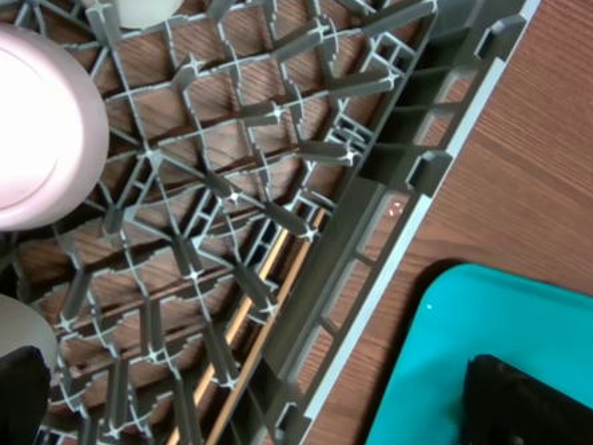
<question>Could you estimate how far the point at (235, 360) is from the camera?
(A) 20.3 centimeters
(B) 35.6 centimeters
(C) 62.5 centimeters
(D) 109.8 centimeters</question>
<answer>(B) 35.6 centimeters</answer>
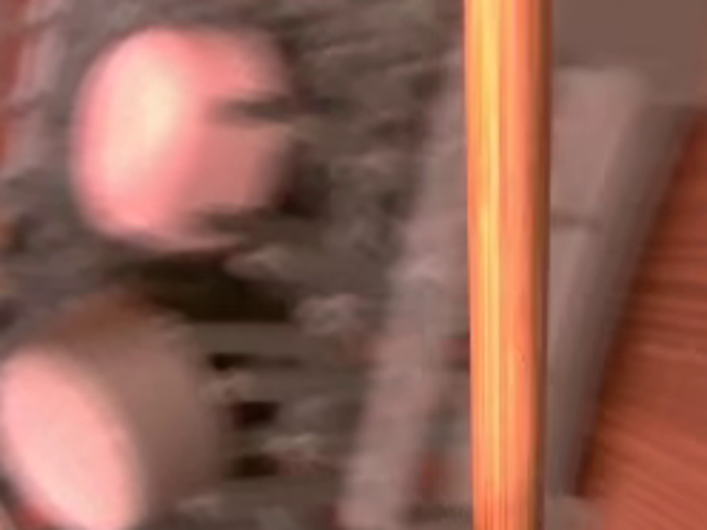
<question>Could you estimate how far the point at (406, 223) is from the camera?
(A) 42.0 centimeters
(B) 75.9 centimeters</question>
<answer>(A) 42.0 centimeters</answer>
